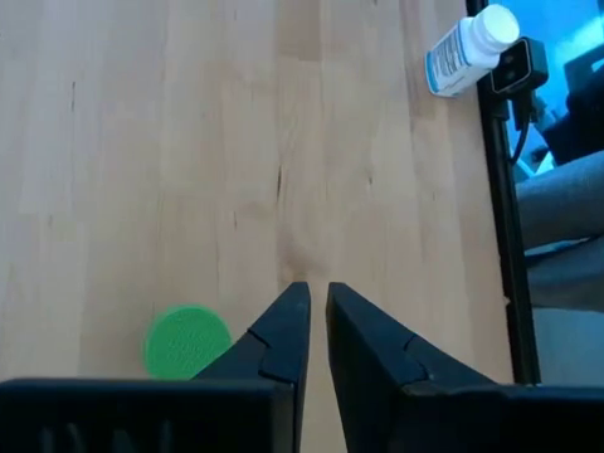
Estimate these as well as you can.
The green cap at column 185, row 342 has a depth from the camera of 8.2 in.
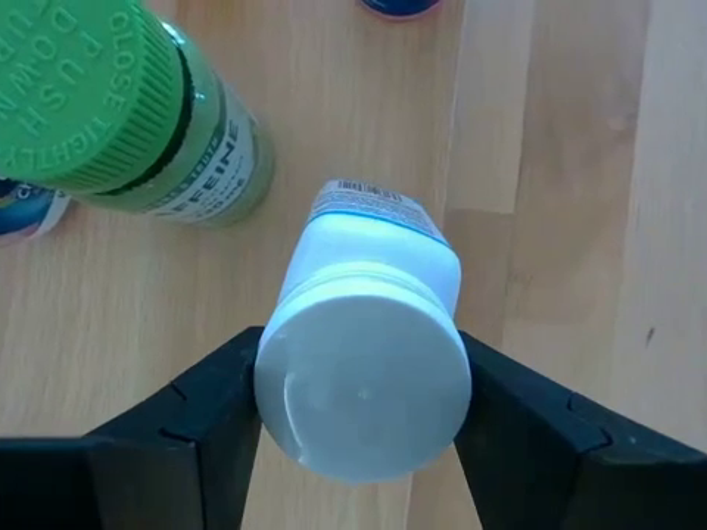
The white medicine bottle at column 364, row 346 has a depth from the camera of 3.4 in.
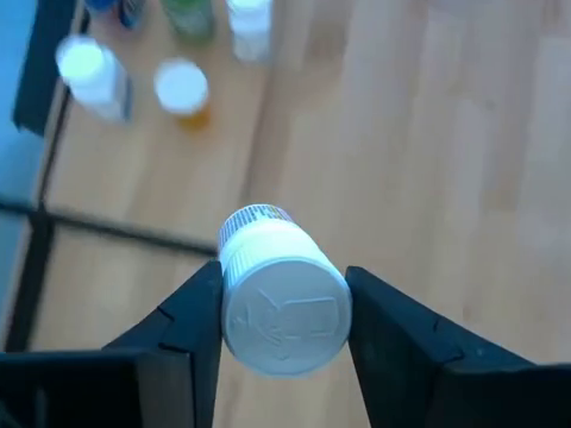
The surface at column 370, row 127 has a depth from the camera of 18.4 in.
